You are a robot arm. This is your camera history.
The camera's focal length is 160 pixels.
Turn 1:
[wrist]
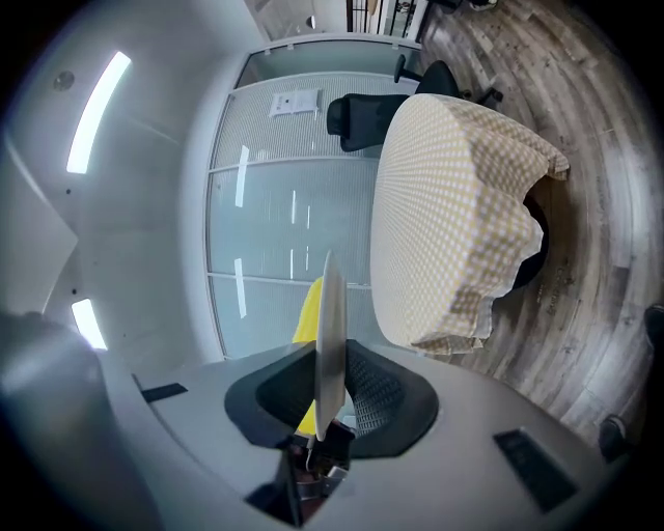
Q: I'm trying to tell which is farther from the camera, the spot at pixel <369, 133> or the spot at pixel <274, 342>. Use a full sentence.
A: In this photo, of the spot at pixel <369, 133> and the spot at pixel <274, 342>, the more distant one is the spot at pixel <274, 342>.
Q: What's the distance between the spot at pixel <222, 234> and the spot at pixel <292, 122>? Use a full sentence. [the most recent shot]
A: Measured in 3D, the distance from the spot at pixel <222, 234> to the spot at pixel <292, 122> is 1.233 m.
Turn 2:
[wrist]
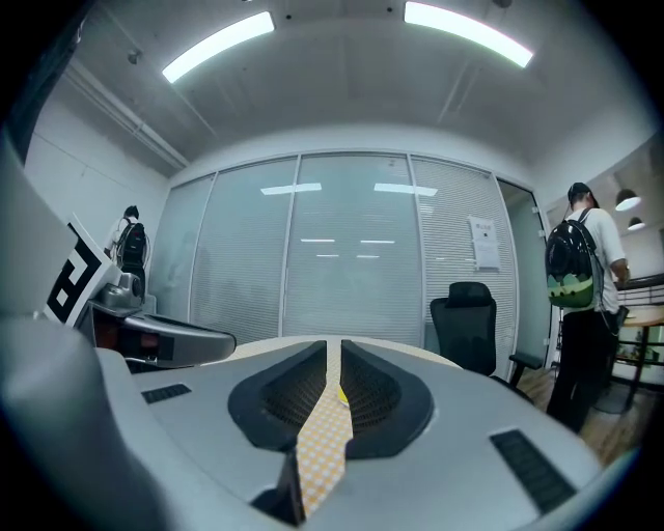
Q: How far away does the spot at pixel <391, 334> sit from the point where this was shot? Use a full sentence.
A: The z-distance from the camera to the spot at pixel <391, 334> is 1.030 m.
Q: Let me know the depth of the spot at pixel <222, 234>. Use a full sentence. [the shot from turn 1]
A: The image puts the spot at pixel <222, 234> at a depth of 1.327 m.
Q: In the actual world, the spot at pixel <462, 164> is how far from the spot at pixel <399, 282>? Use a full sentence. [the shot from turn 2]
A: distance from the spot at pixel <462, 164> to the spot at pixel <399, 282> is roughly 1.462 m
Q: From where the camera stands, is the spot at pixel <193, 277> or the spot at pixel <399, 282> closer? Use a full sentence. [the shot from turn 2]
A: In the comparison between the spot at pixel <193, 277> and the spot at pixel <399, 282>, the closer to the camera is the spot at pixel <399, 282>.
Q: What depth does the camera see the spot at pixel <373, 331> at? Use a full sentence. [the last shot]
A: From the lens, the spot at pixel <373, 331> is about 1.048 m away.
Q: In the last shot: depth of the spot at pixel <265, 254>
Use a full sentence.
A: The spot at pixel <265, 254> sits 1.229 m from the camera.
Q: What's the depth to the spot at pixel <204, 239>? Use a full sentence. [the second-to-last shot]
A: The range from the camera to the spot at pixel <204, 239> is 1.329 m.
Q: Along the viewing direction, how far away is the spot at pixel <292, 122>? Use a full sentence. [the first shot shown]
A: The distance between the lens and the spot at pixel <292, 122> is 1.104 m.
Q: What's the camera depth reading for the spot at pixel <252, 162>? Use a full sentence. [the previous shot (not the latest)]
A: The depth of the spot at pixel <252, 162> is 1.192 m.
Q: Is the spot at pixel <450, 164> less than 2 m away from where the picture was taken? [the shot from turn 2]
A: yes
